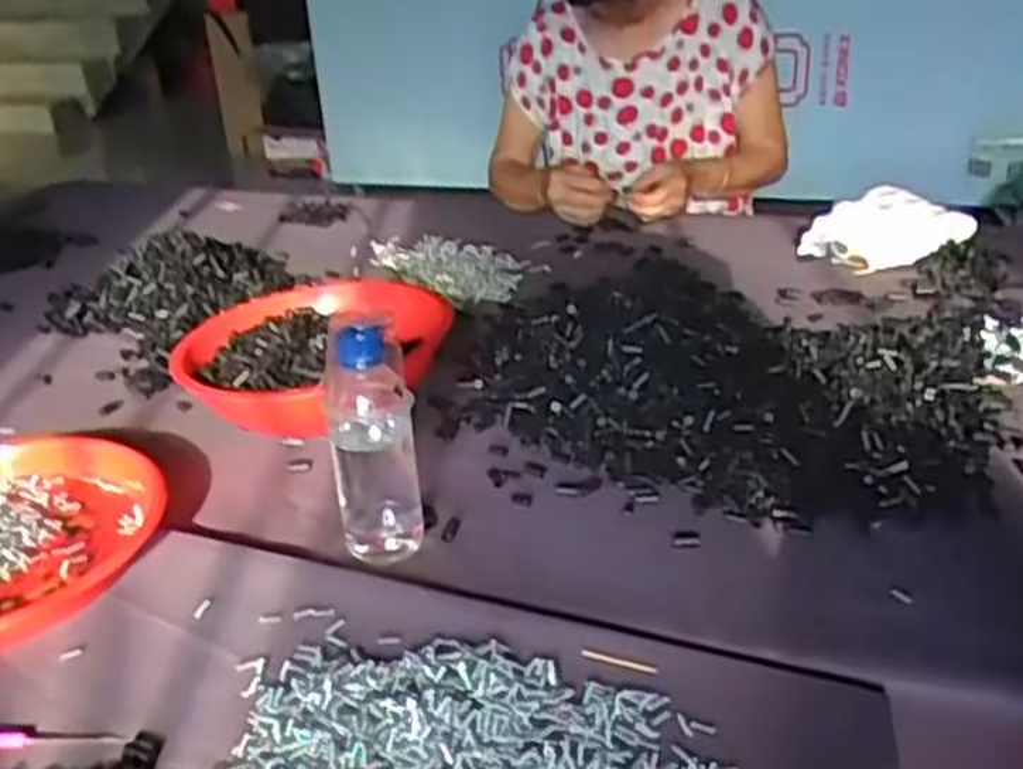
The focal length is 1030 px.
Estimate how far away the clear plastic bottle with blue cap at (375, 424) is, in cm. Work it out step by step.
Endpoints: (362, 314), (383, 564)
True size ≈ 17.4 cm
Size in the image = sqrt((383 - 362)^2 + (564 - 314)^2) = 251 px
Depth = focal length * true size / size in the image = 1030 * 17.4 / 251 = 71.4 cm
